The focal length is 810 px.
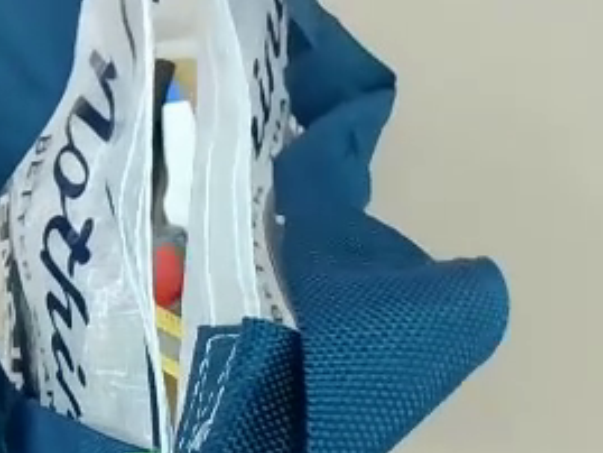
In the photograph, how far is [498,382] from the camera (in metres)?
0.509

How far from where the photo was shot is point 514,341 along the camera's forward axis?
504 mm

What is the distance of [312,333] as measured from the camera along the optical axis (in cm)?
12.2

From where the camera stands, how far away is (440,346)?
0.125 m

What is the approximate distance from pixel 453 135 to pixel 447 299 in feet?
1.197

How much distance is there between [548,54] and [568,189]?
82mm

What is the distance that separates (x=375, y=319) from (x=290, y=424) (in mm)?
21

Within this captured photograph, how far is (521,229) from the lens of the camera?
491mm

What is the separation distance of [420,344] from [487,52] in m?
0.380

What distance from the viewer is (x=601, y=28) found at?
1.541 ft

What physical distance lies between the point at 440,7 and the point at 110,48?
1.259 feet

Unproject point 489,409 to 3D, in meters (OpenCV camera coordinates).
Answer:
(0.125, 0.115, 0.513)

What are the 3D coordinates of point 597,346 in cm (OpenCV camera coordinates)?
(19.5, 7.3, 50.7)

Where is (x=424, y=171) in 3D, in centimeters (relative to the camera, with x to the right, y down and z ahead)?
(7.4, -3.3, 48.3)

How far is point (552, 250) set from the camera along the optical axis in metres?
0.494

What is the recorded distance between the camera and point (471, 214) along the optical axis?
489 mm

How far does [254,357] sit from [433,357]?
2.9 cm

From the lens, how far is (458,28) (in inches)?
18.46
